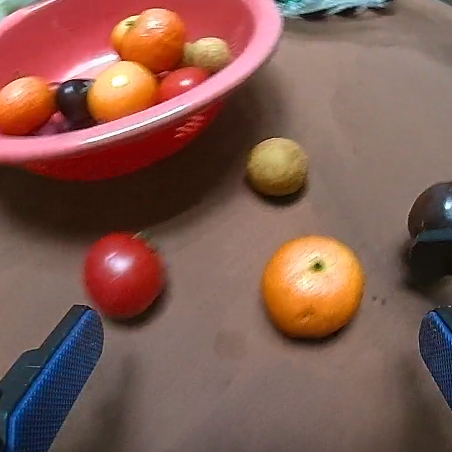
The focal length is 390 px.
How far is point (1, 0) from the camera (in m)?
0.21
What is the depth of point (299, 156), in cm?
17.7
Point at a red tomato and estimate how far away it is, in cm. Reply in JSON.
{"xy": [124, 272], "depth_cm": 13.3}
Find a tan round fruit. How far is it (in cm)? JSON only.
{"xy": [277, 162], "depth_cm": 17.2}
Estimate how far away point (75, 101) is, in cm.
19.5
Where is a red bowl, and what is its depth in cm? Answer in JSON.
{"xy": [58, 38], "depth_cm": 23.3}
